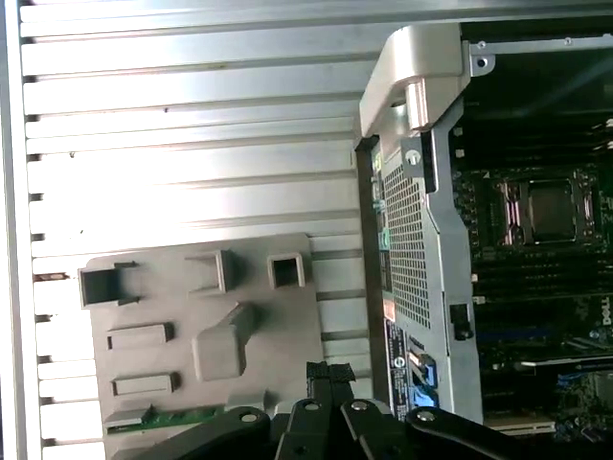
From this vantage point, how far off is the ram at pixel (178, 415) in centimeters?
35.3 cm.
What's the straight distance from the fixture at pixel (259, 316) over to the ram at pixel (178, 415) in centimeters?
11.8 cm.
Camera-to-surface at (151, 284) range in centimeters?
36.3 cm.
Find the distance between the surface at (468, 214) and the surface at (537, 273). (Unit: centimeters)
8.6 cm.
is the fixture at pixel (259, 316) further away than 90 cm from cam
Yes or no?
No.
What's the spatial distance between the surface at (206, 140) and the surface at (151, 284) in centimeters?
14.9 cm.
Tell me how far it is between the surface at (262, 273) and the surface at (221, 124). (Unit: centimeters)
15.3 cm.
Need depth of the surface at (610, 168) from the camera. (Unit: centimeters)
36.7 cm.
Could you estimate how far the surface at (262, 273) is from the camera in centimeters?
36.6 cm.
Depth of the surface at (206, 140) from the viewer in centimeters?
37.7 cm.
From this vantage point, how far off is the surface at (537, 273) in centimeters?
35.8 cm.
